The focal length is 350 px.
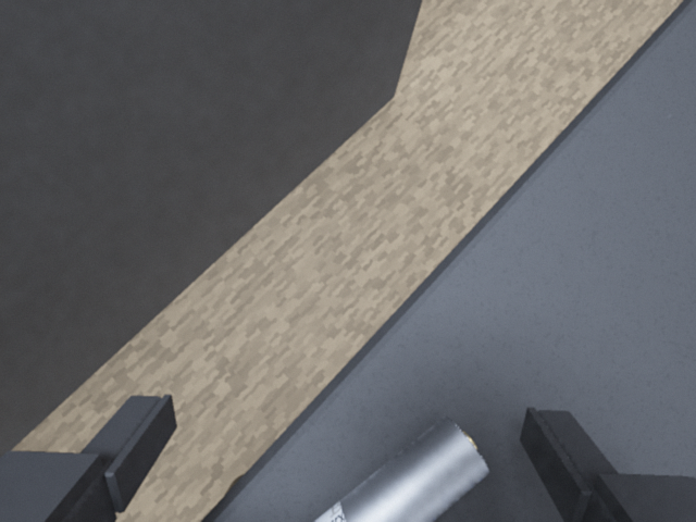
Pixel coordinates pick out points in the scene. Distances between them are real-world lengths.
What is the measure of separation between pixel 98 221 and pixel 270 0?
34.0cm

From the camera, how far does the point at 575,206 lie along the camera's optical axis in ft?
0.42

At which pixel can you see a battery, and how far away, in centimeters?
[415,480], 9.4 centimeters

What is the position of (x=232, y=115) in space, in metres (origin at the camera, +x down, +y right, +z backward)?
(-0.206, -0.164, -0.489)

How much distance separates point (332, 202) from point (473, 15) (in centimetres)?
71.6

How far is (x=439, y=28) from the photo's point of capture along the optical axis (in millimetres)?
1002

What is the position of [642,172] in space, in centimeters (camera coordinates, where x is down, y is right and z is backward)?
(-3.4, 11.4, -13.4)

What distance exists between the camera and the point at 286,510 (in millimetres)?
106

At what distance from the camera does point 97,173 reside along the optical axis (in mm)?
386

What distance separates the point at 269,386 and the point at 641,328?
782mm

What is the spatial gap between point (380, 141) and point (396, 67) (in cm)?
17.8

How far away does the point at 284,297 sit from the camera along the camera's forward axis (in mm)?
838

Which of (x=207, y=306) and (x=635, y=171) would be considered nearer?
(x=635, y=171)

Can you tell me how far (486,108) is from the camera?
96.4 cm

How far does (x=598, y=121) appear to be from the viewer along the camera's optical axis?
13.7cm

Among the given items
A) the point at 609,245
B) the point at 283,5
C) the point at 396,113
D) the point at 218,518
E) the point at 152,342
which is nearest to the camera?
the point at 218,518

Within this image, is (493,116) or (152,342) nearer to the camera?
(152,342)

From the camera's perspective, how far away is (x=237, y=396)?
792mm
